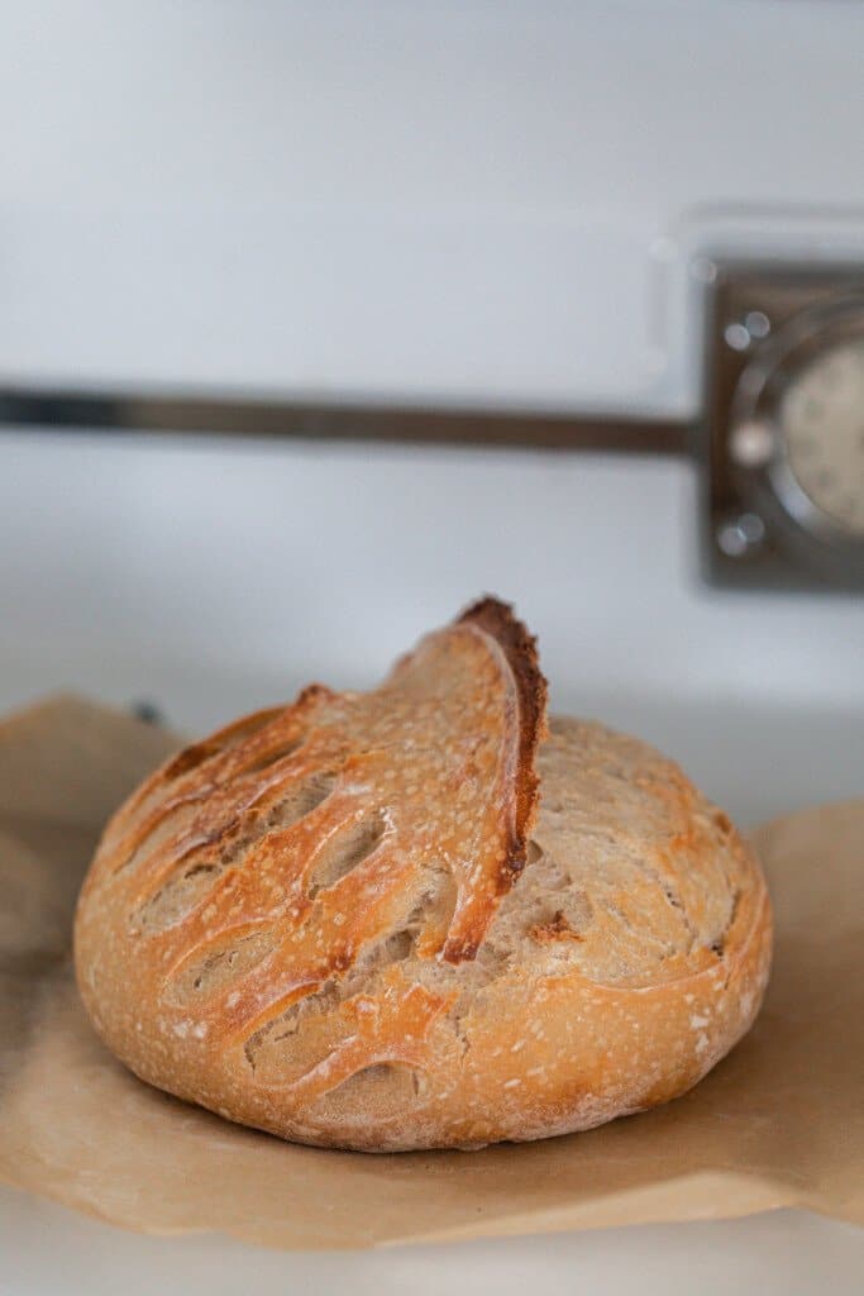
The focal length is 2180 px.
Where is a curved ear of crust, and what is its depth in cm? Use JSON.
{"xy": [525, 742], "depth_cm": 64.7}
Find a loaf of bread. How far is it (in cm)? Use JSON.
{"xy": [423, 915], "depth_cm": 64.0}
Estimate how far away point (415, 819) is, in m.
0.65
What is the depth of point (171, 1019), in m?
0.66
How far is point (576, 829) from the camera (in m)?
0.67
